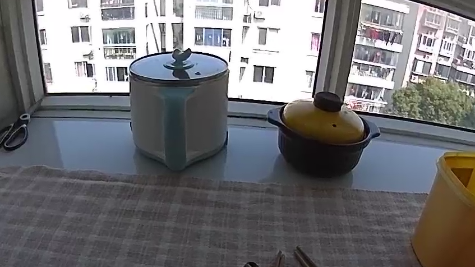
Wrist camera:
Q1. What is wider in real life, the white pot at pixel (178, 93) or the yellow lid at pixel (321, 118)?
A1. The white pot

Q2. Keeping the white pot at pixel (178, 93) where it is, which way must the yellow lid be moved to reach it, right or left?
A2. Left

